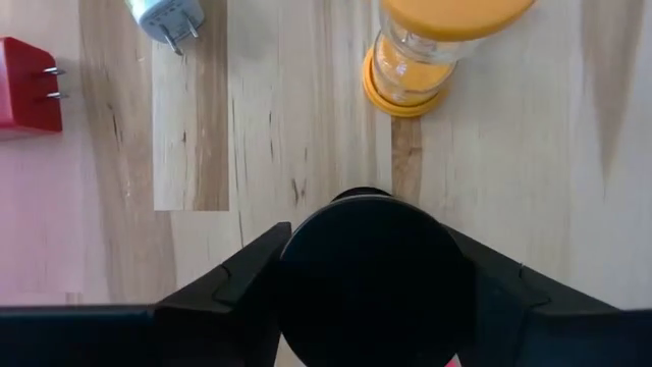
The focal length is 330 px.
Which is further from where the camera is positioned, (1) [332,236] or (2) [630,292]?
(2) [630,292]

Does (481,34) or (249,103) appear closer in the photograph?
(481,34)

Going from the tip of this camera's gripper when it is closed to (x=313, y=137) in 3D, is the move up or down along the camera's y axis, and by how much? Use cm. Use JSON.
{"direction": "up", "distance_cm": 4.5}

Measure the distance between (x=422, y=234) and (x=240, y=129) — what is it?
0.133 meters

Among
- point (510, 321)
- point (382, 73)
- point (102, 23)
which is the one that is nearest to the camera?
point (510, 321)

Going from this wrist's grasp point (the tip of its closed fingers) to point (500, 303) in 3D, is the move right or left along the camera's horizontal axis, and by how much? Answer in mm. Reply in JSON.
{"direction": "right", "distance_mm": 25}

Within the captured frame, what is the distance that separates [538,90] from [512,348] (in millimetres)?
147

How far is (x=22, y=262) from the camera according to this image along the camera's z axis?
7.59 inches

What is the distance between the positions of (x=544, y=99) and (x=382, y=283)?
14.8cm

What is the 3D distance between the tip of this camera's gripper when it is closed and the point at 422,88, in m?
0.073

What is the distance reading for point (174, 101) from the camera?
183 mm

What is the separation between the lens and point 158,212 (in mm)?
185

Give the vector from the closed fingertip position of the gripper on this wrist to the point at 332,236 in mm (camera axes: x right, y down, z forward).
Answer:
(-9, -8, -35)

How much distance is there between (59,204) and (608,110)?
0.301 metres

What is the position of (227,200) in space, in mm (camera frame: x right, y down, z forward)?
(-55, 8, 181)

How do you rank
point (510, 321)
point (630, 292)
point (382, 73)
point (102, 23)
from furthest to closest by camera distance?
1. point (102, 23)
2. point (630, 292)
3. point (382, 73)
4. point (510, 321)

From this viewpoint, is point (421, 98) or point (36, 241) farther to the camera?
point (36, 241)

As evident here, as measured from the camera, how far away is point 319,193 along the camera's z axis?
0.176m

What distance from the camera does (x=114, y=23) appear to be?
18.6cm

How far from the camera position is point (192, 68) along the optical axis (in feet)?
0.596

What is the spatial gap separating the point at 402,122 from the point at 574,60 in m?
0.090

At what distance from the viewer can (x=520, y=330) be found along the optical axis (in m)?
0.062

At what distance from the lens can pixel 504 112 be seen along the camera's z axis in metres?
0.167

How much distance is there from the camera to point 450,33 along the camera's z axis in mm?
76

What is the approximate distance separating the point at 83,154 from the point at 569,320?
0.229 m

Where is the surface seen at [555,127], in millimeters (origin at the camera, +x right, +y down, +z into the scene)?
(115, -29, 164)

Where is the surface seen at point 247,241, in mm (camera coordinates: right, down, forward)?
(-44, 30, 180)
